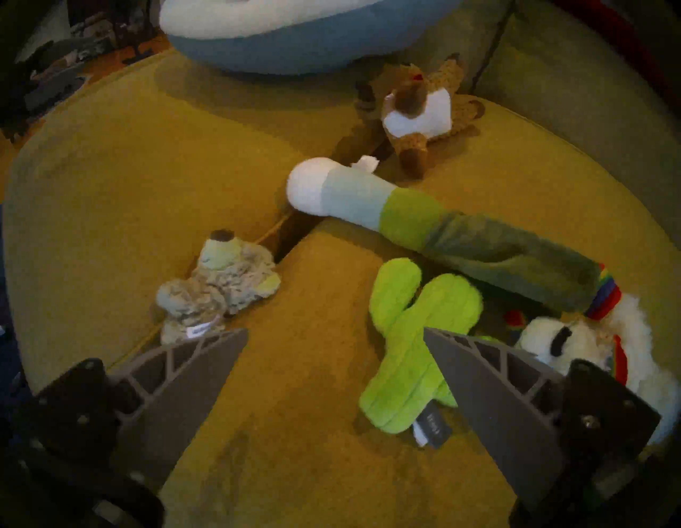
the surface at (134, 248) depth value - 20.0 cm
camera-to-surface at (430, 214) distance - 18.1 cm
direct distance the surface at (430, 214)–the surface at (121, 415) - 19.0 cm
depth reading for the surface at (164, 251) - 20.7 cm
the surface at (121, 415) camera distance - 5.0 cm
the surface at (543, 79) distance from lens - 34.6 cm
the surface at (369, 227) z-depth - 21.2 cm
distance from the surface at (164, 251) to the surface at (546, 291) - 27.4 cm
